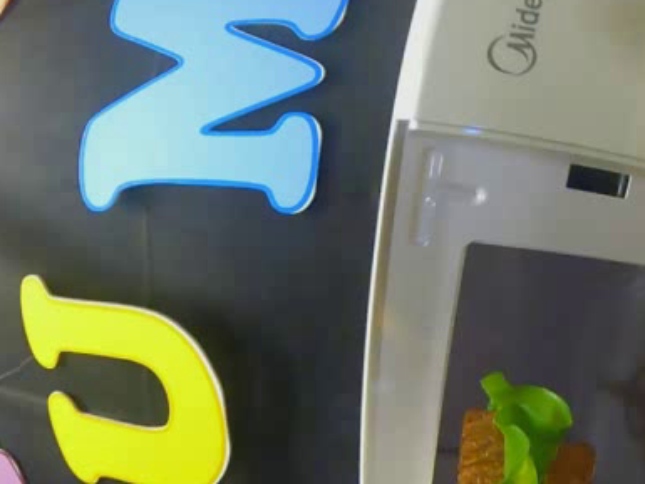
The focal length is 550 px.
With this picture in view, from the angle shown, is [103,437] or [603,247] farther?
[103,437]

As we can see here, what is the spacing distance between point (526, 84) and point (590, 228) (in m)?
0.068

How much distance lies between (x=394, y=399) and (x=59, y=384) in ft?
2.040

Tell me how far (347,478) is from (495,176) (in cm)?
55.0

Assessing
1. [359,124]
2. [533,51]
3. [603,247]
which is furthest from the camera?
[359,124]

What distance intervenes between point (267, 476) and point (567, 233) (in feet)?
1.884

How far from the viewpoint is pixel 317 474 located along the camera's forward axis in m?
0.602

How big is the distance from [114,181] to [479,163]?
526 millimetres

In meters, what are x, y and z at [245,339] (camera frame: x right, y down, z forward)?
(-0.088, 0.116, 0.588)

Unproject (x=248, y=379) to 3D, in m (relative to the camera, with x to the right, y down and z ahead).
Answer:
(-0.089, 0.170, 0.593)

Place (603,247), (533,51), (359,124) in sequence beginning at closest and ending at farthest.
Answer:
1. (533,51)
2. (603,247)
3. (359,124)

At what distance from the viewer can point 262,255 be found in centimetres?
57.1

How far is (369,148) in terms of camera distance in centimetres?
53.6

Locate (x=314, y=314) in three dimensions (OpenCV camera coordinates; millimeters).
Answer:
(-9, 85, 568)

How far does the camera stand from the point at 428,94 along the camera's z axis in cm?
14.3

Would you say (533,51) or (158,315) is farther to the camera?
(158,315)

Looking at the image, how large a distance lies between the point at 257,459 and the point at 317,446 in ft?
0.278

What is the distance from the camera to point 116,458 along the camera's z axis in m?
0.651

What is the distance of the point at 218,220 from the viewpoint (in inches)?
22.69

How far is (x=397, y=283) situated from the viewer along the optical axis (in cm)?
18.3

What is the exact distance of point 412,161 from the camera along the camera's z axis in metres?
0.172

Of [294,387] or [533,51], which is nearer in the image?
[533,51]

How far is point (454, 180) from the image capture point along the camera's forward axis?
0.564 feet
